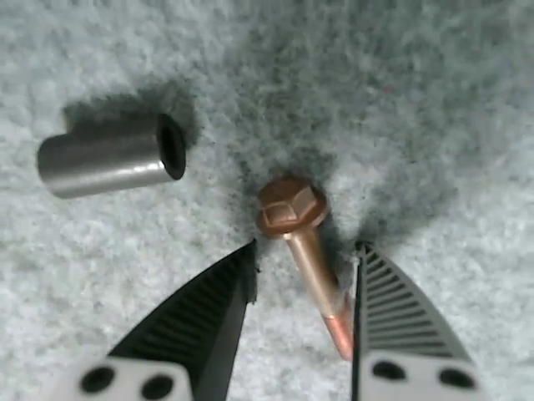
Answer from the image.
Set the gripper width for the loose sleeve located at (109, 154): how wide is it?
0.8 in
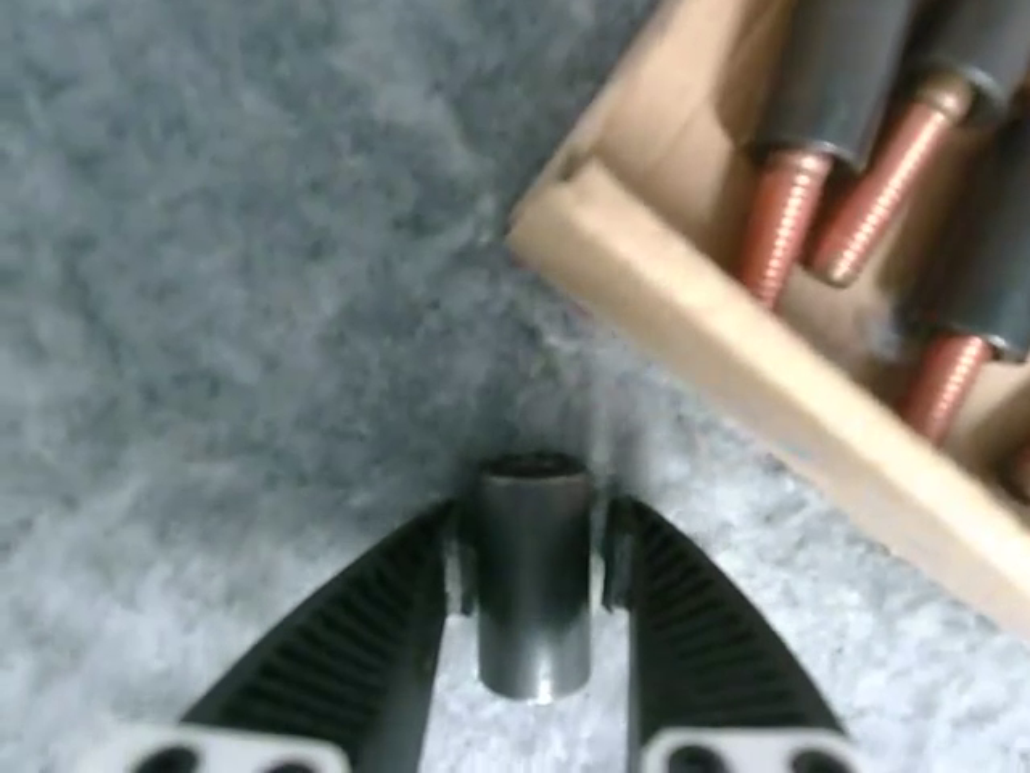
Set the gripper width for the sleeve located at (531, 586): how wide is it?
0.7 in
